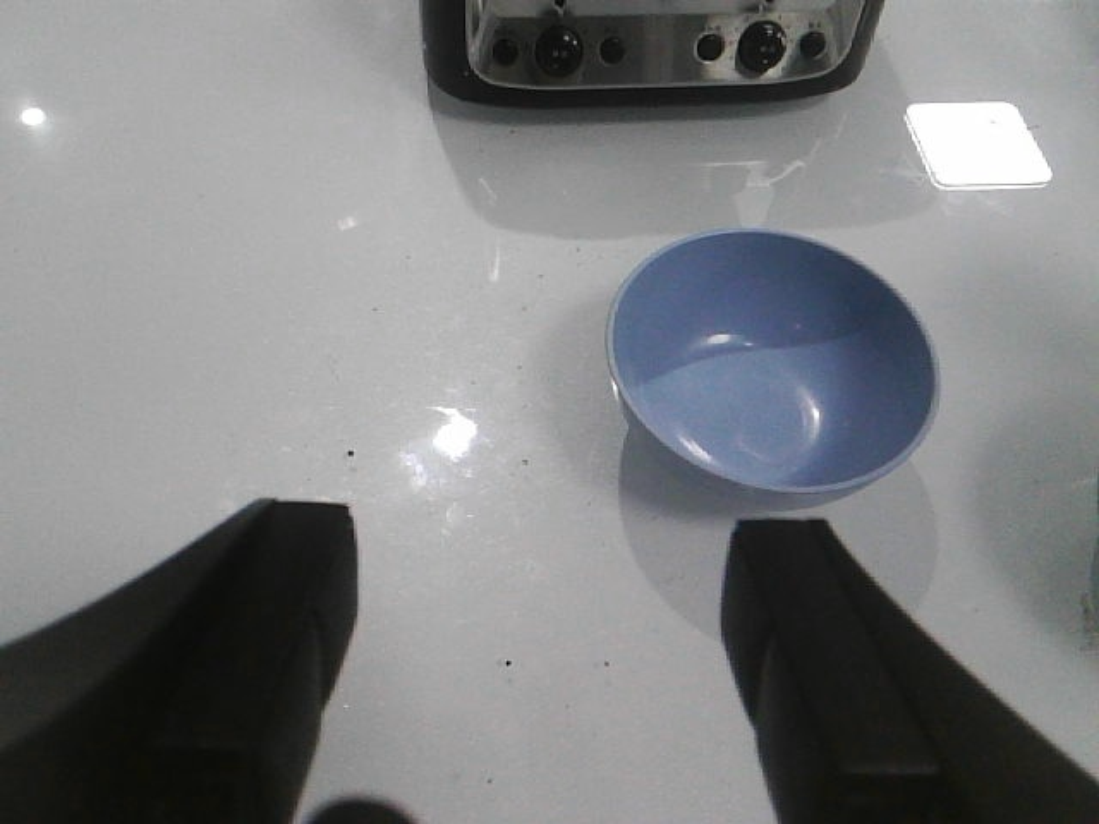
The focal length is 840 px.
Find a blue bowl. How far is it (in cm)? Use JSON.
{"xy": [768, 359], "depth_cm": 40.4}
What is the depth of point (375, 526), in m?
0.354
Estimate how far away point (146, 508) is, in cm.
35.7
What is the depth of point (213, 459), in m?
0.371
